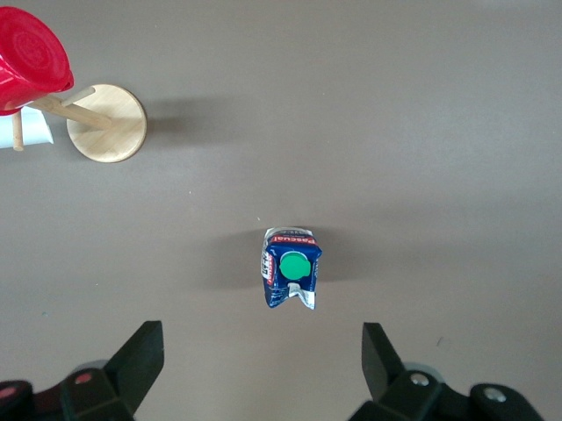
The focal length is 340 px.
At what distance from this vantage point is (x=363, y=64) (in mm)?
559

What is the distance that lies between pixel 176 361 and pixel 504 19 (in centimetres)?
80.9

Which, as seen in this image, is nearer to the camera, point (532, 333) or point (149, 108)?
point (149, 108)

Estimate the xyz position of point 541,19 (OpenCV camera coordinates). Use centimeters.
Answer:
(42.5, -32.2, 56.0)

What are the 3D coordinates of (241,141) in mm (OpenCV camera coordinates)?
(-70, -121, 568)

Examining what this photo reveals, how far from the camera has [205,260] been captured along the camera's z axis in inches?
23.11

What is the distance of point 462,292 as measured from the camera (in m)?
0.604

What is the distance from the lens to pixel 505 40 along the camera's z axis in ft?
1.842

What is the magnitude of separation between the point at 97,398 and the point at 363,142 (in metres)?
0.542

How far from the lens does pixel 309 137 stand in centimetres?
56.9

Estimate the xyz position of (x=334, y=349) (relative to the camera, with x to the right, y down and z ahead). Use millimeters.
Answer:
(90, 243, 610)

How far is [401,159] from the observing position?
0.576 metres

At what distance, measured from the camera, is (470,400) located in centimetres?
10.0

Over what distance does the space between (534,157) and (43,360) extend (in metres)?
0.931

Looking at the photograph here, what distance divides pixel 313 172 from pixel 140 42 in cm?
35.2

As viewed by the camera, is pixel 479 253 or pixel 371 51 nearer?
pixel 371 51

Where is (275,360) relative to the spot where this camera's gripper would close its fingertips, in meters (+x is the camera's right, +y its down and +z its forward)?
(-0.005, 0.200, 0.445)

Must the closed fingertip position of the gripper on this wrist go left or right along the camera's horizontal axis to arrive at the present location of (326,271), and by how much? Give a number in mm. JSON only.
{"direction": "right", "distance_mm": 84}

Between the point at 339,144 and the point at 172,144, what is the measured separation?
0.279 m

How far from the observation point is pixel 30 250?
22.75 inches

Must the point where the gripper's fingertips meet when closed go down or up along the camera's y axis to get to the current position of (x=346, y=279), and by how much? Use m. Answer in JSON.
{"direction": "down", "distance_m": 0.052}

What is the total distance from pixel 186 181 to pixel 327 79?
290mm

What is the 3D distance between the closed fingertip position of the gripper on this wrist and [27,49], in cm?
30.4

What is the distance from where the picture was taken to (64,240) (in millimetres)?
578
